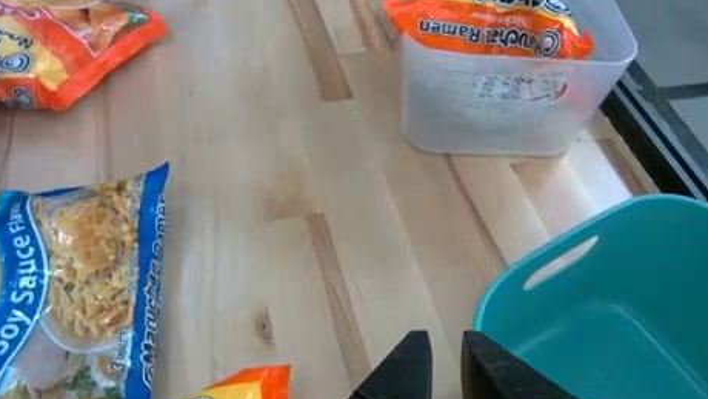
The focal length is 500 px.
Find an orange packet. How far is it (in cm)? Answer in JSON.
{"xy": [525, 28], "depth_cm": 28.0}
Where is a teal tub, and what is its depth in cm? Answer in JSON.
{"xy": [651, 311], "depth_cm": 26.9}
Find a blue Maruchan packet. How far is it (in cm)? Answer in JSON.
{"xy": [39, 276], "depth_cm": 22.5}
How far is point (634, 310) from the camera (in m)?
0.275
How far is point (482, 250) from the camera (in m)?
0.302
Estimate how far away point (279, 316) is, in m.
0.265
